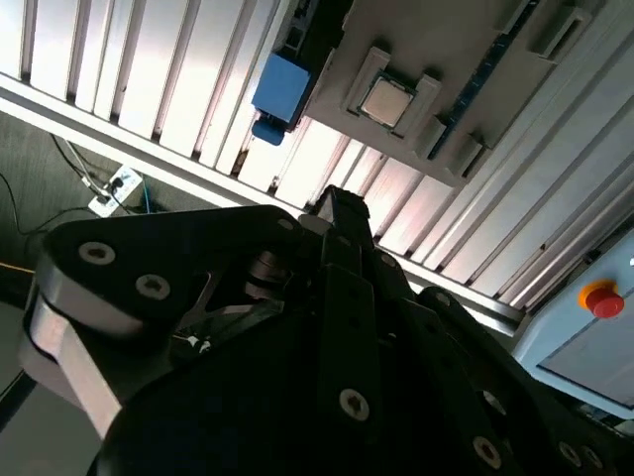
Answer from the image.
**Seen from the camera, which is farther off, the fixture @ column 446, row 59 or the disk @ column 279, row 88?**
The fixture is further.

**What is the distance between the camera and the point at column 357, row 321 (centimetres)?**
The point at column 357, row 321 sits about 9 cm away.

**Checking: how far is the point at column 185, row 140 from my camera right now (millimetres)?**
That's 371 mm.

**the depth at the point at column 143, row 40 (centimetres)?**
33 cm, roughly.

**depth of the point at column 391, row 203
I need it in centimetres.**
About 39 cm from the camera.

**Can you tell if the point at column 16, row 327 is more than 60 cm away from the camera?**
Yes

